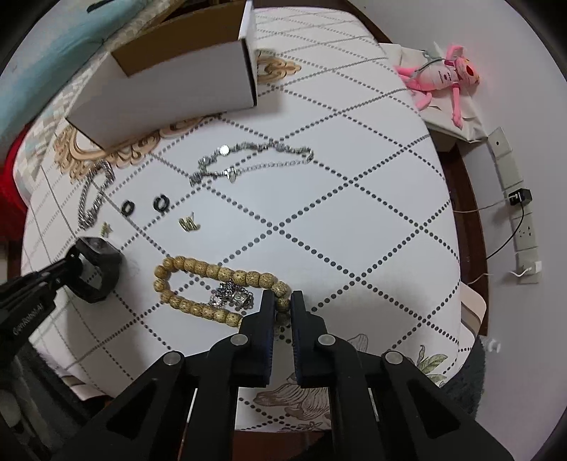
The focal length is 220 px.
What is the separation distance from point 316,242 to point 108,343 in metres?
0.196

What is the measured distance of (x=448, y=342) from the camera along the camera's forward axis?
120 millimetres

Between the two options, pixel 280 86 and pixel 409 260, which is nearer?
pixel 409 260

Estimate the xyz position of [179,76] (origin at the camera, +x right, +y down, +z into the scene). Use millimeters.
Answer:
(-75, -121, 112)

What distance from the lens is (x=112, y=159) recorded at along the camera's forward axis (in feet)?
0.534

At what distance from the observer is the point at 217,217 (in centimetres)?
14.5

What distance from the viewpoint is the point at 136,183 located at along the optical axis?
15.5 centimetres

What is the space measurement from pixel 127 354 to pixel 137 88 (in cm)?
21.3

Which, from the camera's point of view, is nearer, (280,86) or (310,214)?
(310,214)

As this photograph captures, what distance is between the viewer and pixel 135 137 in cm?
16.5

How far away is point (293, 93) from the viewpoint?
16.4cm

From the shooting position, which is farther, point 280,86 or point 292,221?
point 280,86

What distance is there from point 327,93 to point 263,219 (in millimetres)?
134

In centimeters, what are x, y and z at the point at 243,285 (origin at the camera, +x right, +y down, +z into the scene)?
(-2.4, 2.8, 13.6)

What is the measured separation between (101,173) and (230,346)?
21.9 centimetres

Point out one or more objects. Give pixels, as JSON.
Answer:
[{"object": "wooden bead bracelet", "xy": [213, 273]}]

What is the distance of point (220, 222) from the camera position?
145mm

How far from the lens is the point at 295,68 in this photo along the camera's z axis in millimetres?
172
